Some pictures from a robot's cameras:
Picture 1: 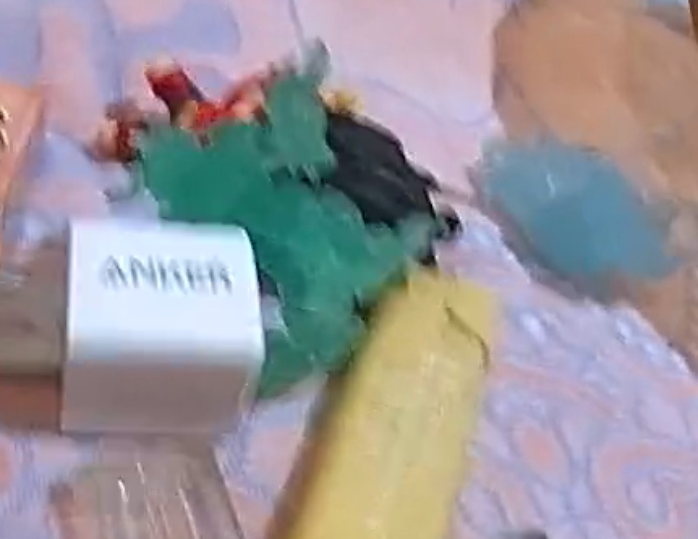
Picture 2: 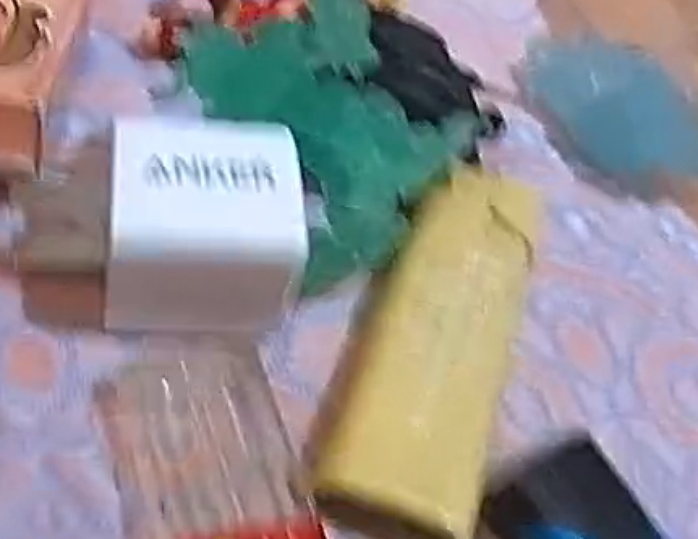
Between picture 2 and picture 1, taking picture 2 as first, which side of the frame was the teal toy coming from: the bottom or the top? the top
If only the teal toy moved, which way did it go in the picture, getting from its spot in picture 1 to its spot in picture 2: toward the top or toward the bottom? toward the top
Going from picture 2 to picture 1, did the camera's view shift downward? no
